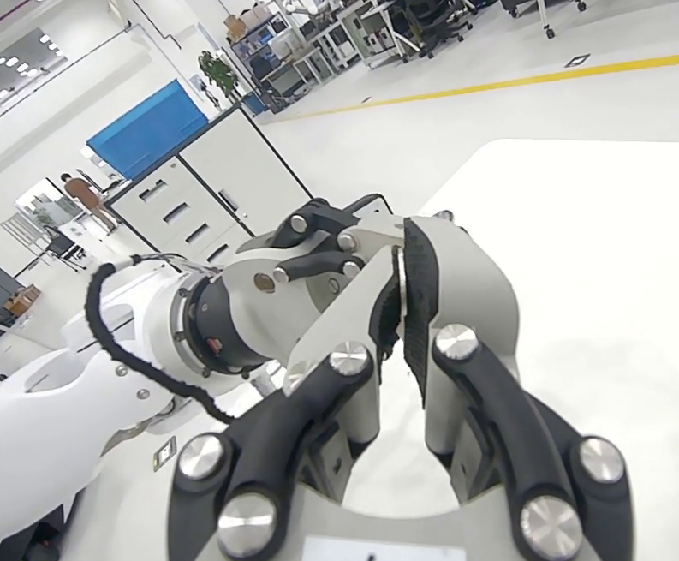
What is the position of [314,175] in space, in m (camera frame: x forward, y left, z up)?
(3.229, 0.188, 0.854)

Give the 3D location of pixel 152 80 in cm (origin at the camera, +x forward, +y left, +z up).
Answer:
(548.3, 252.4, 272.1)

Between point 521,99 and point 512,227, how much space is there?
84.11 inches

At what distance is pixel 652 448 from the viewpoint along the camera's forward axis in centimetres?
22.8

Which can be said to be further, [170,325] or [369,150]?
[369,150]

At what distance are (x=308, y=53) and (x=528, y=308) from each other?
18.249 feet

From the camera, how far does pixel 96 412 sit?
0.871 feet

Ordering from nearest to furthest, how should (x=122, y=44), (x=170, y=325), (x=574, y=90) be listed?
(x=170, y=325)
(x=574, y=90)
(x=122, y=44)

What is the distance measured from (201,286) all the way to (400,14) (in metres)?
4.492

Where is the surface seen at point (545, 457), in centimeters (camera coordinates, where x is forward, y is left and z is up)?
(6.4, -3.3, -2.9)

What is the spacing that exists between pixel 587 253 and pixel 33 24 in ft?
22.644

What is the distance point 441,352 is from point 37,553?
2.171 metres

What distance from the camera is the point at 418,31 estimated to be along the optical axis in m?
3.747

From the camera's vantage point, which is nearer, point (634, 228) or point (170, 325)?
point (170, 325)

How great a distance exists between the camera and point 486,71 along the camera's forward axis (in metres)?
2.730

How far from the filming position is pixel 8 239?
5226 mm

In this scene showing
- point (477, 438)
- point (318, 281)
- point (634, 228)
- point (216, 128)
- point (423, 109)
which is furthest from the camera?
point (423, 109)

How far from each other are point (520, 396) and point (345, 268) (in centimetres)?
11.4

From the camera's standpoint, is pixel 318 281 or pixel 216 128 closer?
pixel 318 281

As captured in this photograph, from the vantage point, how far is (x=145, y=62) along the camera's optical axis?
17.764ft

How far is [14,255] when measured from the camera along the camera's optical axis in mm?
5233

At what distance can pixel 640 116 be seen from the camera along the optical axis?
1.447m

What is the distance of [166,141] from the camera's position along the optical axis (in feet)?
5.439
